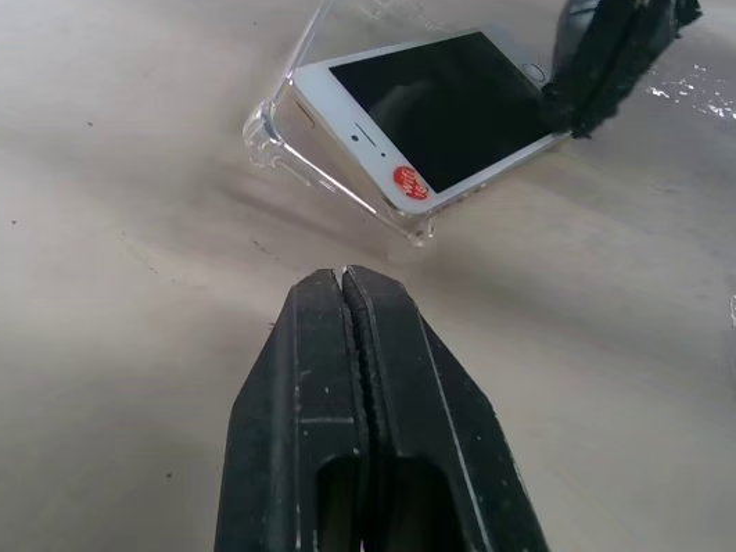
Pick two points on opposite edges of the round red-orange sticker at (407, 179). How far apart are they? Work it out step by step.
Real size ≈ 1.1 cm
Endpoints: (396, 168), (426, 198)
Size in the image = √((426 − 396)² + (198 − 168)²) = 42 px
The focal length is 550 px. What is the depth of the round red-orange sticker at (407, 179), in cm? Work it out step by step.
Distance = focal length × real size / size in the image = 550 × 1.1 / 42 = 14.4 cm
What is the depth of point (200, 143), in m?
0.15
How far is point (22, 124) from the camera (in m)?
0.15
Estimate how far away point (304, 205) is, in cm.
14.6
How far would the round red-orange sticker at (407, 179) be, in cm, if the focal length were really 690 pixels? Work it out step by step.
Distance = focal length × real size / size in the image = 690 × 1.1 / 42 = 18.1 cm
